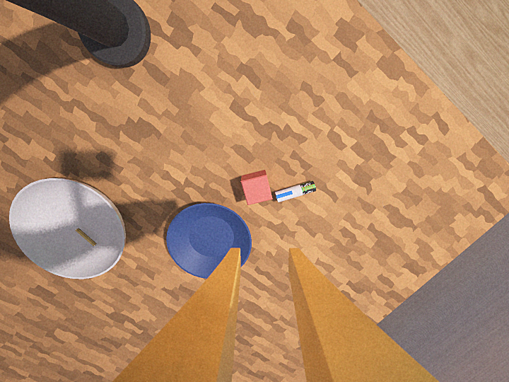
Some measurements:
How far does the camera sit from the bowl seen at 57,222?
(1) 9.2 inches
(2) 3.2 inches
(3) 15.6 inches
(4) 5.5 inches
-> 3
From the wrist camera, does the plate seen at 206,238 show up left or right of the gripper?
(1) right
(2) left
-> 2
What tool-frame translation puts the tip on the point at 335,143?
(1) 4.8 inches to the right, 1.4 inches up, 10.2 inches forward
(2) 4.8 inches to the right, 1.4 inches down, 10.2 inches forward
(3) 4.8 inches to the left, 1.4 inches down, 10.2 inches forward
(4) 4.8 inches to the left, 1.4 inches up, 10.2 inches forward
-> 1
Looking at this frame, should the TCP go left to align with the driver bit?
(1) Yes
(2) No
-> 1
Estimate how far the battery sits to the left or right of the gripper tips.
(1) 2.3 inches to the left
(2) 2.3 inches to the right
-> 2
